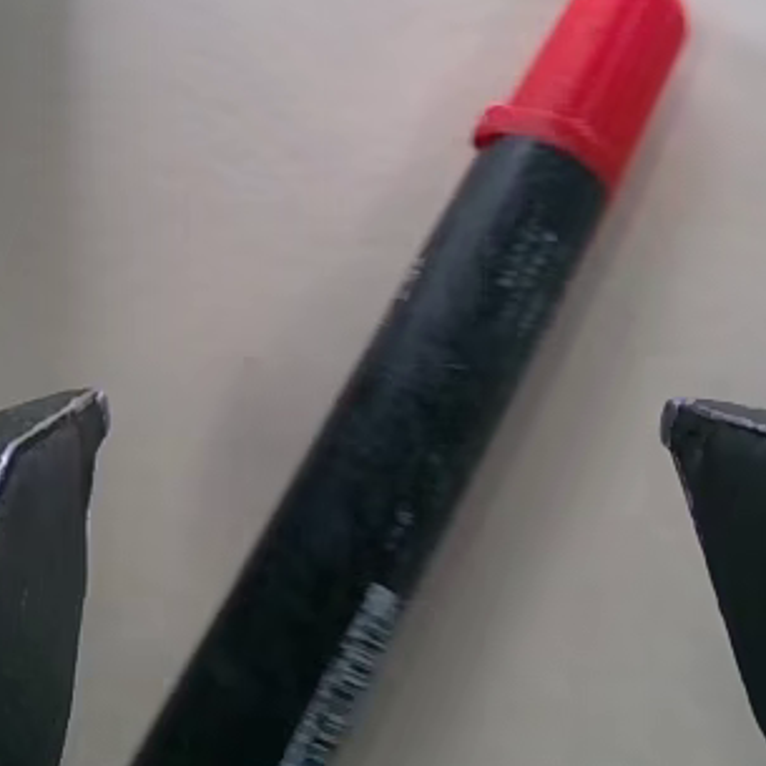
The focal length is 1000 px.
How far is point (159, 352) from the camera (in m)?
0.13
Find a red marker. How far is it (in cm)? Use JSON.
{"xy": [254, 719], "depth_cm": 10.2}
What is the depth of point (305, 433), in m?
0.13
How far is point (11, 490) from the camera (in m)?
0.07
